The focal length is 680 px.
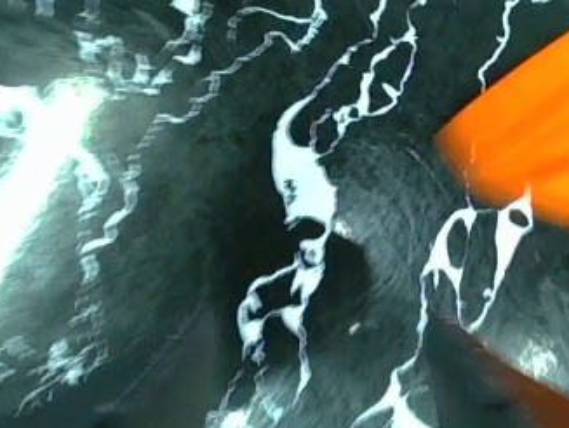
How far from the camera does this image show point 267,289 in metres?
0.189

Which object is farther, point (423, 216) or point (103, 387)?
point (423, 216)

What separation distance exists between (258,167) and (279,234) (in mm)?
19

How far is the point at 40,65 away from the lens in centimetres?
17.7

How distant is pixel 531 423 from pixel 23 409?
14.7cm

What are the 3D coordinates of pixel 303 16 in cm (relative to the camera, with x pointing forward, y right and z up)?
(18.2, 0.5, 5.2)

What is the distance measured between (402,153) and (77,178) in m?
0.087

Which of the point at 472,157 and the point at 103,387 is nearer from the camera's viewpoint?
the point at 103,387

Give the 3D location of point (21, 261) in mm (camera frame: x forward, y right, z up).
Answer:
(182, -69, -13)

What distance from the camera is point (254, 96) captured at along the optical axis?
18.3 cm

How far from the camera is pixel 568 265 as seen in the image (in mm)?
197

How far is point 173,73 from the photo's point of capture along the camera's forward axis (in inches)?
7.10

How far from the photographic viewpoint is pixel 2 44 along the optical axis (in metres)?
0.176

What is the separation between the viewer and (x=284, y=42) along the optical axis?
0.182m

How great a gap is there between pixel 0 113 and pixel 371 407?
128 mm

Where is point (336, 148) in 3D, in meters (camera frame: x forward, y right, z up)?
(0.186, 0.015, 0.018)

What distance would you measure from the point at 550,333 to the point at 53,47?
0.526 ft

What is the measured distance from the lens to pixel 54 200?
0.181 meters

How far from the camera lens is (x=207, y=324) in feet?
0.438

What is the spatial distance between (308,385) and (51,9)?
0.121 meters

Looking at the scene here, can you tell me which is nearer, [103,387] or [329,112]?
[103,387]
